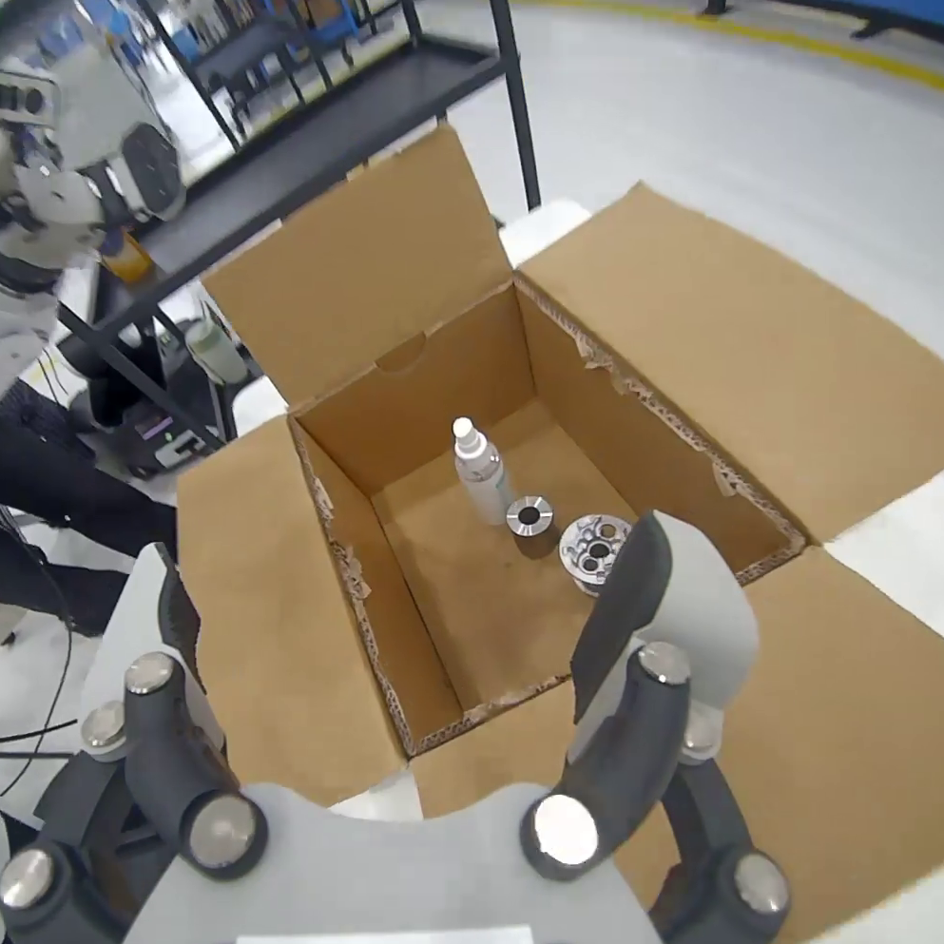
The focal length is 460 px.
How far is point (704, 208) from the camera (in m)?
1.353
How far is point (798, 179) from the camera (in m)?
1.273
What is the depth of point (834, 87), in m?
1.382
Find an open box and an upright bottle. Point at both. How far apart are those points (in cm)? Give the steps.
Open box: at (774, 359), depth ≈ 25.6 cm
Upright bottle: at (477, 465), depth ≈ 36.5 cm
Gap across the image ≈ 17.3 cm
Depth gap = 36.5 - 25.6 = 10.9 cm
Straight-line distance = √(gap across the image² + depth gap²) = √(17.3² + 10.9²) = 20.4 cm
